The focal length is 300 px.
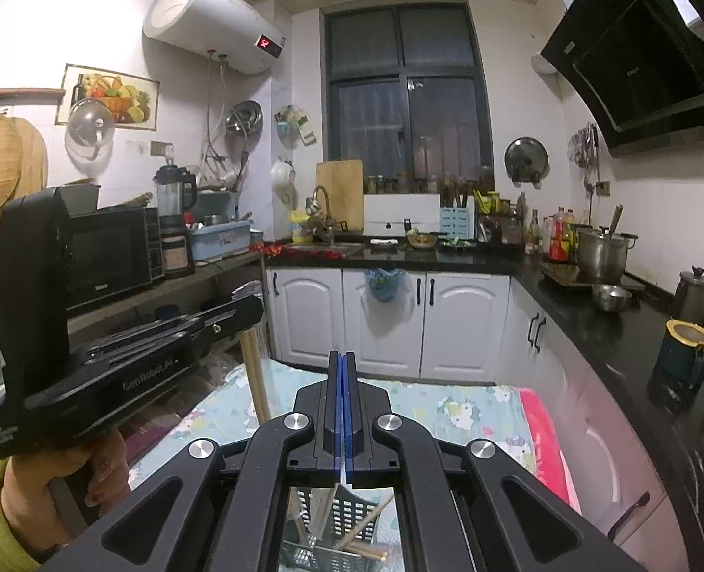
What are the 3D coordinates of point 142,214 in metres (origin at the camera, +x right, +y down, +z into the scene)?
(-0.689, -0.239, 0.796)

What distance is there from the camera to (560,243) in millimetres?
1257

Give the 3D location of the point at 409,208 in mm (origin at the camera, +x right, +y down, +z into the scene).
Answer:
(368, -492, 1860)

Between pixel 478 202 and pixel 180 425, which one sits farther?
pixel 478 202

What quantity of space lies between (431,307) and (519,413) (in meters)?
0.879

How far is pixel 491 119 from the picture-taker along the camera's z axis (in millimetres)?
1556

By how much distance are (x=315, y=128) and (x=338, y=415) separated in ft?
6.970

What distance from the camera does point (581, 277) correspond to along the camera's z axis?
33.09 inches

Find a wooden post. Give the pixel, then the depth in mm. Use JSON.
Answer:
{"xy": [255, 377], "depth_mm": 190}

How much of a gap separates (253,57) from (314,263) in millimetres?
1315

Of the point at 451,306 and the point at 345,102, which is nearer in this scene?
the point at 451,306

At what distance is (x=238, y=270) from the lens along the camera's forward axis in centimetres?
162.3

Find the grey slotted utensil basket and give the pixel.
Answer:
(328, 548)

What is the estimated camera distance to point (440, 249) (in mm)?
1646

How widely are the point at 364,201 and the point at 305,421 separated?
6.404ft

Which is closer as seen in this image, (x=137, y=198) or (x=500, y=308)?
(x=137, y=198)

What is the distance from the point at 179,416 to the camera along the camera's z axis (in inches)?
37.77

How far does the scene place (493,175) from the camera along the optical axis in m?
1.659

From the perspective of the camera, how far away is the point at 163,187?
977 millimetres
